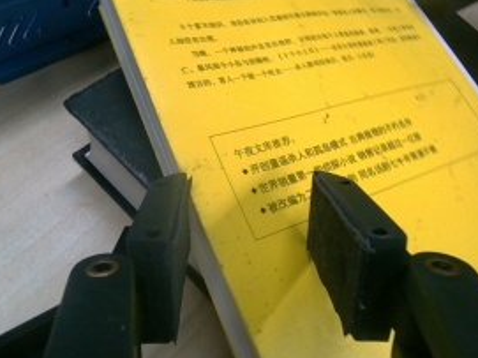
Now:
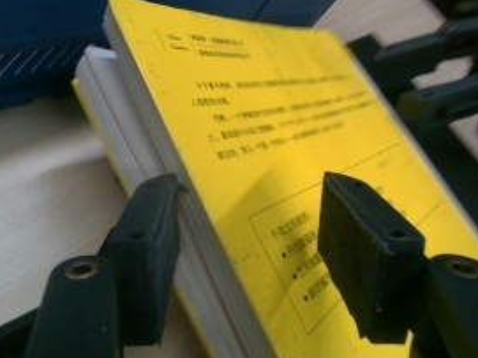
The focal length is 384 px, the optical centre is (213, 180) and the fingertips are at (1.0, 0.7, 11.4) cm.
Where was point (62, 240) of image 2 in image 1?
[22, 232]
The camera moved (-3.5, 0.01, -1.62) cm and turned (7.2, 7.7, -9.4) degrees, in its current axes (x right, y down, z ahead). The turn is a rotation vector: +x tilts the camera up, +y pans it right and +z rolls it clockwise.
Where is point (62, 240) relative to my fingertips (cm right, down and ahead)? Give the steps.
Same point in image 1: (22, 232)
Lens distortion: small
Corrected for the turn = (22, 232) rotated by (-7.2, -7.7, 9.4) degrees = (-63, 248)
Shift in x = -63 − 62 = -125 px
Pixels from centre = -63 − 213 = -276 px
Depth = (focal length × move right − pixels from centre × move ahead) / shift = (384 × (-3.5) − (-276) × (-1.62)) / (-125) = (-1344 − 447.12) / (-125) = -1791.12 / (-125) = 14.3 cm
Right of the camera = (x − centre x) × depth / focal length = (62 − 213) × 14.3 / 384 = -5.6 cm
Down from the camera = (y − centre y) × depth / focal length = (240 − 180) × 14.3 / 384 = 2.2 cm
Offset = (right, down, depth) − fingertips = (-5.6, 2.2, 14.3) − (1.0, 0.7, 11.4) = (-6.6, 1.5, 2.9) cm
If I closed now, would that point be between the fingertips? no
